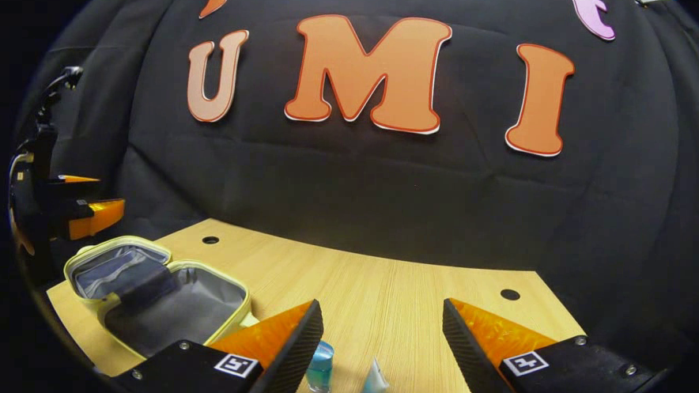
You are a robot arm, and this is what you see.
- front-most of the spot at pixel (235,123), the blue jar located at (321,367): the blue jar located at (321,367)
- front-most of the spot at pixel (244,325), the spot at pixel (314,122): the spot at pixel (244,325)
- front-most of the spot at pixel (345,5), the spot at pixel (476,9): the spot at pixel (476,9)
